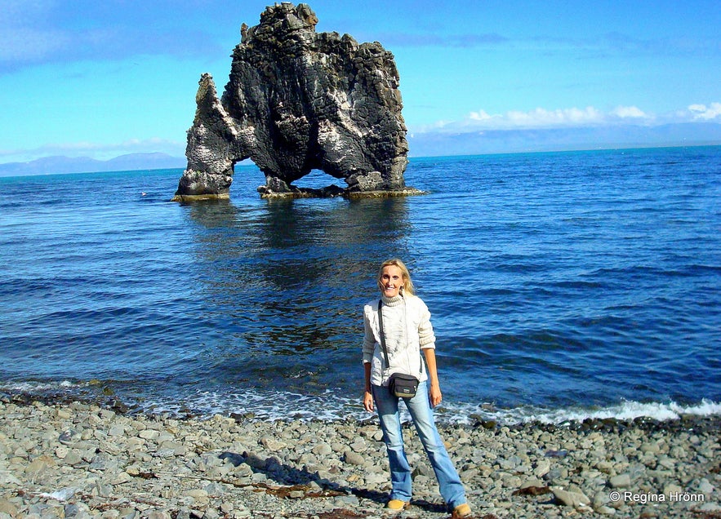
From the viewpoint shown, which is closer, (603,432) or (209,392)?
(603,432)

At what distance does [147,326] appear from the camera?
1848 cm

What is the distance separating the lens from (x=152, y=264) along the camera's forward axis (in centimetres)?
2955

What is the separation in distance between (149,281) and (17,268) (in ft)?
28.5

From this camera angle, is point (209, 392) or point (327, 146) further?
point (327, 146)

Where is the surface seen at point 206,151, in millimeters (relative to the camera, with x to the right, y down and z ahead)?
(-15594, -10932, 61938)

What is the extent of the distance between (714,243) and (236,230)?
88.9 ft

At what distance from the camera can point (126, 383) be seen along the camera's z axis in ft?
45.4

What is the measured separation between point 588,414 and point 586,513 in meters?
4.34

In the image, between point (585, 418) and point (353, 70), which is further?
point (353, 70)

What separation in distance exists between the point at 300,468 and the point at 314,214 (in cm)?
3967

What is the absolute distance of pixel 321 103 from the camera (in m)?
57.2

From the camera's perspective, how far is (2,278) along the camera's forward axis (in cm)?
2711

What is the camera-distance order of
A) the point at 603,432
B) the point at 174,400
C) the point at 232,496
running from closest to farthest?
the point at 232,496, the point at 603,432, the point at 174,400

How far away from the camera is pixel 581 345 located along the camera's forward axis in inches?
593

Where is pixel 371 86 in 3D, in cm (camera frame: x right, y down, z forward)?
(106, -1608, 5706)

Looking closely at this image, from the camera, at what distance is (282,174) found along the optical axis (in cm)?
6406

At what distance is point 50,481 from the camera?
8211 mm

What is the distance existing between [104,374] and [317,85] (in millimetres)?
46678

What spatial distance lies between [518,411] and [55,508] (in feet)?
25.7

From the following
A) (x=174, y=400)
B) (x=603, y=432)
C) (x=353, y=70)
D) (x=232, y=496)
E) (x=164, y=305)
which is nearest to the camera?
(x=232, y=496)

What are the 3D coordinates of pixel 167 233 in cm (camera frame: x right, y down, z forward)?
(-1282, -171, 4078)

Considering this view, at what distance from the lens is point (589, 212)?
4312 centimetres
